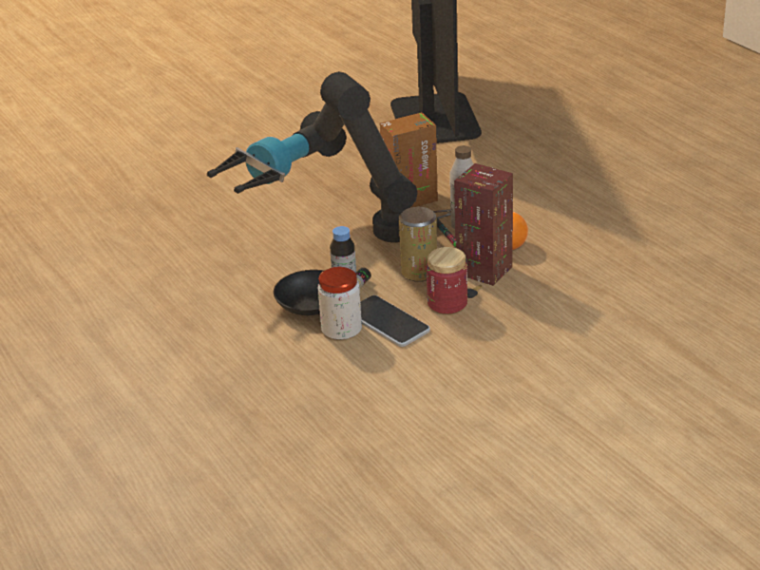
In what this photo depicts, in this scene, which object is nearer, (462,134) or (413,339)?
(413,339)

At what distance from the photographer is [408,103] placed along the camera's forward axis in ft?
10.11

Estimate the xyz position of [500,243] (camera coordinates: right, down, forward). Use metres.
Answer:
(0.212, -0.073, 2.453)

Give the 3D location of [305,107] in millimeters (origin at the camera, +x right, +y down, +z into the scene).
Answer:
(-166, -395, 3107)

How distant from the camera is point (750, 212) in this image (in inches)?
104.26

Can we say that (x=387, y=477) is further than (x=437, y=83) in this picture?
No

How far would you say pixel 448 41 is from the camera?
2.70m

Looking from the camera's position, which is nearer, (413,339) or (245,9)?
(413,339)

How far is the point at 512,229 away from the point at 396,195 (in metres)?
0.23

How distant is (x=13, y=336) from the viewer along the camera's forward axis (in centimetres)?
241.6

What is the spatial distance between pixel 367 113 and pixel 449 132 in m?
0.52

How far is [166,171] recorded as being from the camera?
9.480ft

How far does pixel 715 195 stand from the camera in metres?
2.71

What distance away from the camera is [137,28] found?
3.53 m

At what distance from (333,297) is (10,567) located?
26.84 inches

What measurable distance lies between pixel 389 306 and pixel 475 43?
1138mm

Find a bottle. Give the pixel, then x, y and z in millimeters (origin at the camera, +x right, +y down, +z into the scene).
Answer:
(342, 249), at (-66, -63, 2462)

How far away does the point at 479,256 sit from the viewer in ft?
8.07
